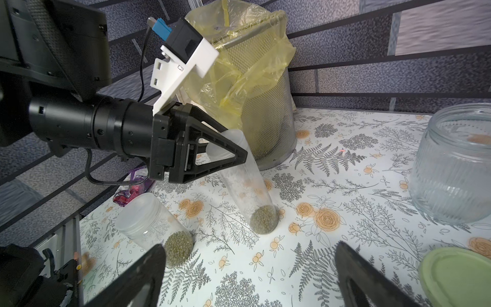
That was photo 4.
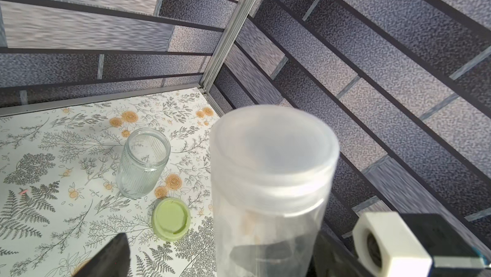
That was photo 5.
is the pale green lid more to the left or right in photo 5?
left
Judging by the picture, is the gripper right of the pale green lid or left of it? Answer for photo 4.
left
